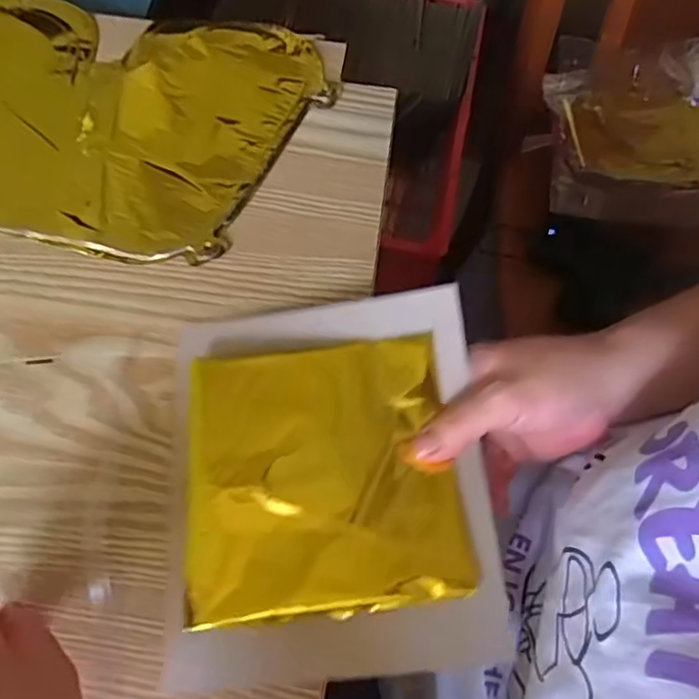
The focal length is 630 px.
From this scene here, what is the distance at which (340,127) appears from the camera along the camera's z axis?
1.484 ft

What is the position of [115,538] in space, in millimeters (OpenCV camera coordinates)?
(-118, 96, 323)

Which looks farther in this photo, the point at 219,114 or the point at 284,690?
the point at 219,114

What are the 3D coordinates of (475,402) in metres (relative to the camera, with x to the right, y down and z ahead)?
(0.063, 0.027, 0.317)

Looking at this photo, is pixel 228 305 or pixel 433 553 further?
pixel 228 305

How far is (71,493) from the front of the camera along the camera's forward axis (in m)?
0.332

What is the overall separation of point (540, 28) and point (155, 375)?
0.921 m

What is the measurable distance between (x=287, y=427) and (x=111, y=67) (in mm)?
304

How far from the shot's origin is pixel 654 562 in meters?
0.234

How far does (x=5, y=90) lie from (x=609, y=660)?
0.488m

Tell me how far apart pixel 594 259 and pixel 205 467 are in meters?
0.640

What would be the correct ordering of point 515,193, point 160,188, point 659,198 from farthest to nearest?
1. point 515,193
2. point 659,198
3. point 160,188

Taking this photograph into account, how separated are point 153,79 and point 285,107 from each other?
9.7 cm

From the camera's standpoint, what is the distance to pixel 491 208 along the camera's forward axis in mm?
985

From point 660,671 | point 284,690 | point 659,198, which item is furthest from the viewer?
point 659,198

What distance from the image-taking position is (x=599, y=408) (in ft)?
1.059

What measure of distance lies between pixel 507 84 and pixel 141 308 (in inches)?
36.71

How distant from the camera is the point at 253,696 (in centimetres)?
29.3

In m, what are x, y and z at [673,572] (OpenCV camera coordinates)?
(0.117, 0.081, 0.228)

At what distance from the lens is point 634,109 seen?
860 millimetres

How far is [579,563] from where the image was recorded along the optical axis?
272 mm

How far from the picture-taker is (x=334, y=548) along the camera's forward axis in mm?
309

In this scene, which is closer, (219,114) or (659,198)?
(219,114)
